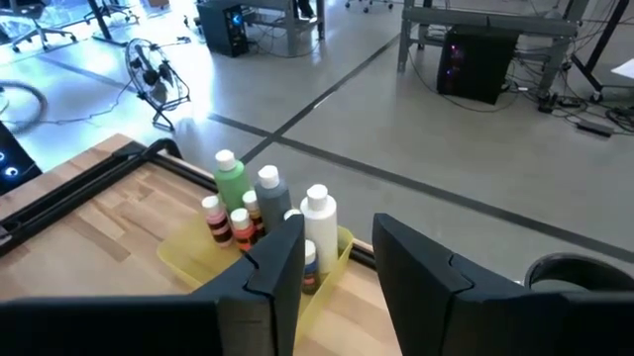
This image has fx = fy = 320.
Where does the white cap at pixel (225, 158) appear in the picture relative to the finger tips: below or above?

above

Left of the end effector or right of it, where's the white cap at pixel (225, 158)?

left

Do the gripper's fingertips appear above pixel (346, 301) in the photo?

yes

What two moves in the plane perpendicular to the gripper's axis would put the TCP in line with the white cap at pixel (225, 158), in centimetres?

14.8 left and 9.5 down

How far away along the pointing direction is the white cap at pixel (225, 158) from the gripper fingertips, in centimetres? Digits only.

37.3

